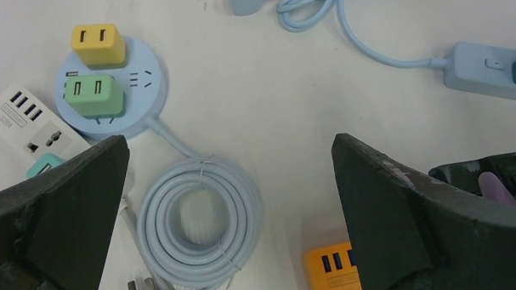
Input: Could you check whether the gripper is right or left of the socket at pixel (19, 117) in this image?
Output: Right
Input: On which side of the green plug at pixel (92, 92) does the gripper appear in the picture, right or left?
Output: Right
